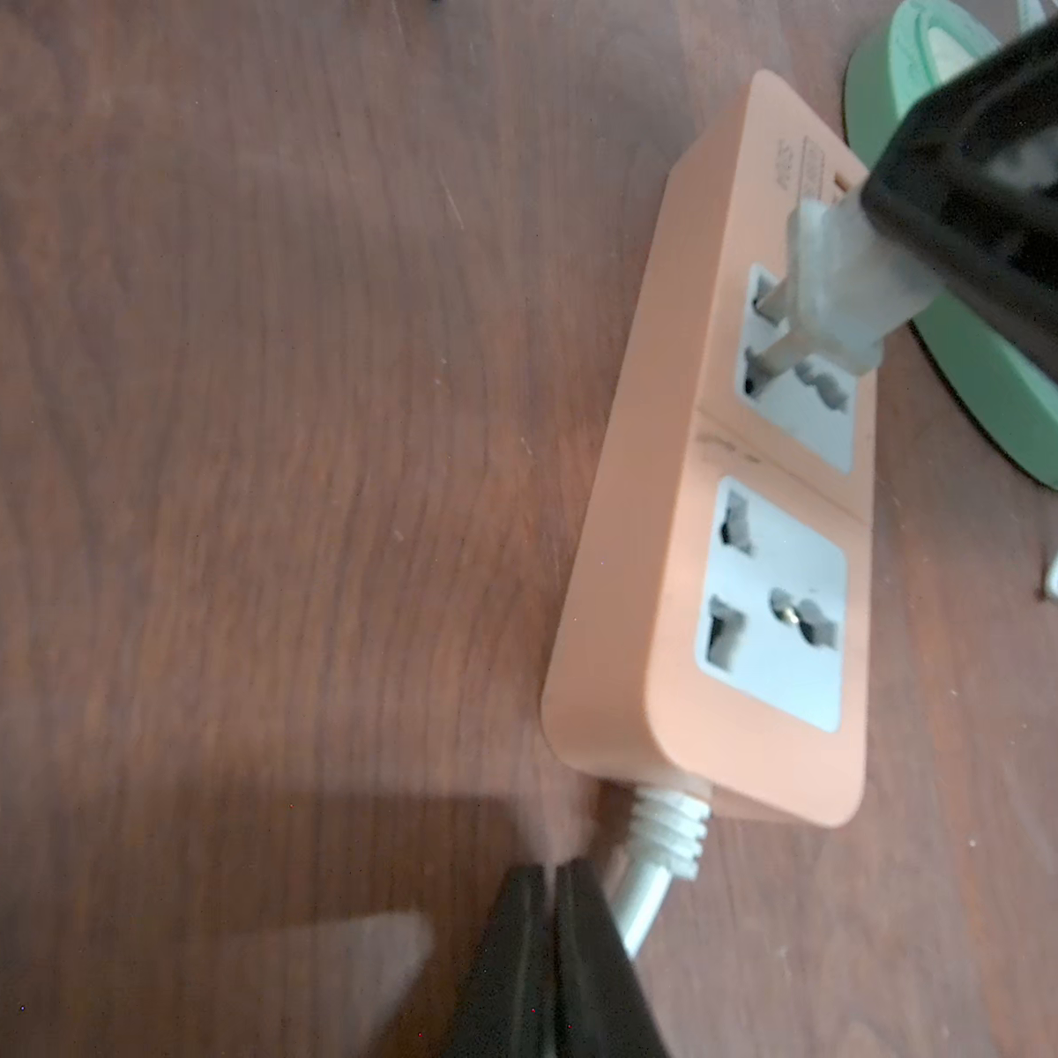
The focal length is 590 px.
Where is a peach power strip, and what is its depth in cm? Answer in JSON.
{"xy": [674, 548], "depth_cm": 8.9}
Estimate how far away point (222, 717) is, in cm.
8.0
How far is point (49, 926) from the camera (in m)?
0.067
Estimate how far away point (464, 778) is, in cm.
9.4
